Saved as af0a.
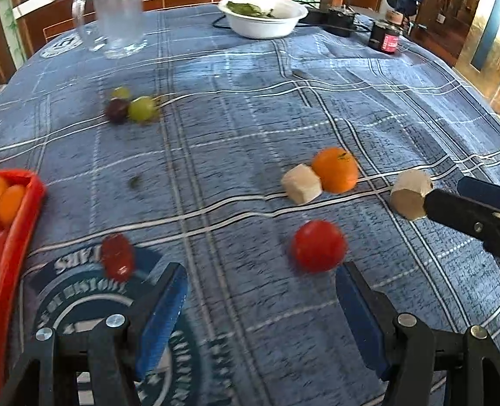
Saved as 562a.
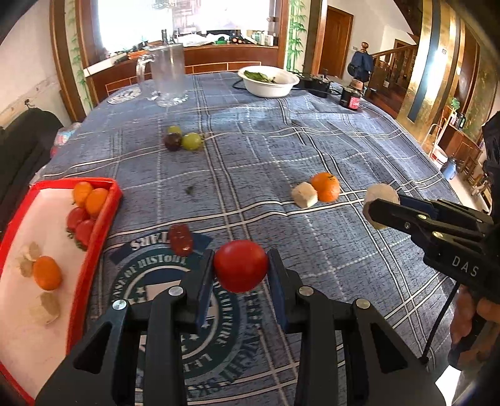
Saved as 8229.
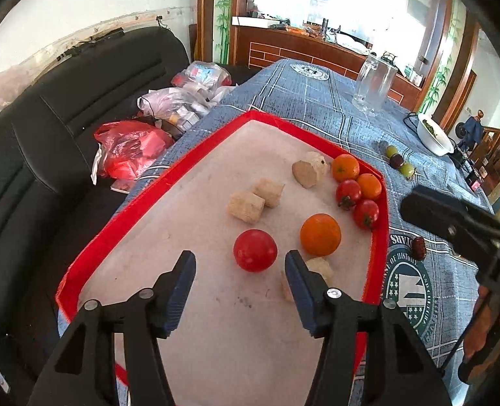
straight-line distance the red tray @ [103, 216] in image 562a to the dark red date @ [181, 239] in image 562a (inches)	3.4
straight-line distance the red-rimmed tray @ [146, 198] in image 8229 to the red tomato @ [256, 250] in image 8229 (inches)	3.8
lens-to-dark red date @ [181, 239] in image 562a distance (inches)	6.4
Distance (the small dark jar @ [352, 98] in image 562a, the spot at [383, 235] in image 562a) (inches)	16.7
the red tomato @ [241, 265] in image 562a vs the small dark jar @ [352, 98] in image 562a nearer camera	red tomato
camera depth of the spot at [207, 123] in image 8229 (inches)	9.8
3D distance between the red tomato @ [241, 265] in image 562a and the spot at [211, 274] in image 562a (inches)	0.7
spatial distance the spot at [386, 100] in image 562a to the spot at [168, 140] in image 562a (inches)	134.3
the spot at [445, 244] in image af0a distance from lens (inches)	6.9
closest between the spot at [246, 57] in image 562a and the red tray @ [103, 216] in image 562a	red tray @ [103, 216] in image 562a
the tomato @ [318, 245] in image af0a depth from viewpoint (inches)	5.9
